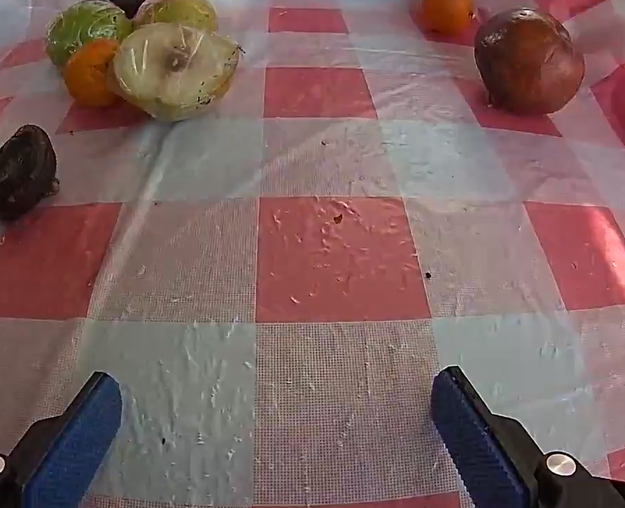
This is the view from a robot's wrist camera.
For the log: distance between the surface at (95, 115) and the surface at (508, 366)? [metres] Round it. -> 0.23
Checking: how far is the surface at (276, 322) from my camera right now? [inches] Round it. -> 5
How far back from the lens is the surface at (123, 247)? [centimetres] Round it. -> 15
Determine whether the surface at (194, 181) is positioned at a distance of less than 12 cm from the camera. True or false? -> False.
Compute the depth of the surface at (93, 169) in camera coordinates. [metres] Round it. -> 0.17
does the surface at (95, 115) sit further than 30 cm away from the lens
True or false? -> False.
